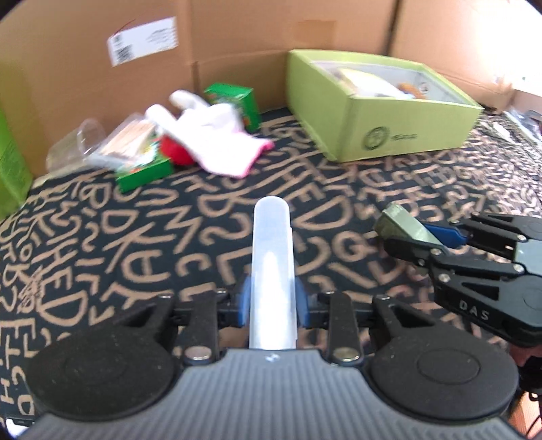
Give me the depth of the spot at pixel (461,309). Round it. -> 4 inches
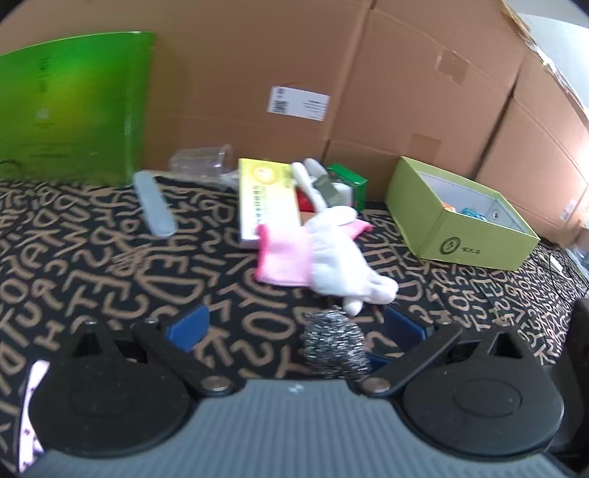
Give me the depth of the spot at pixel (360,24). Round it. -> 11 inches
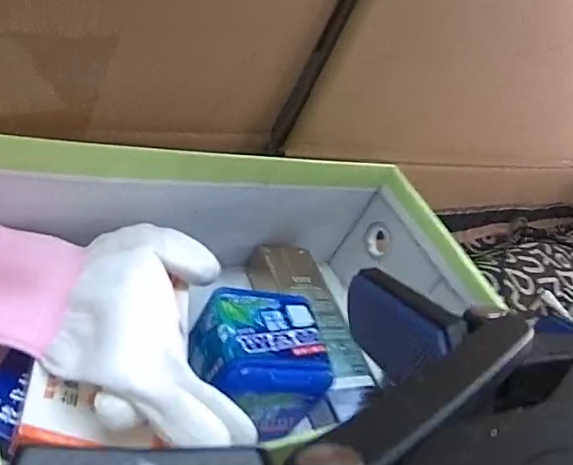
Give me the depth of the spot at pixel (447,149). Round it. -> 20 inches
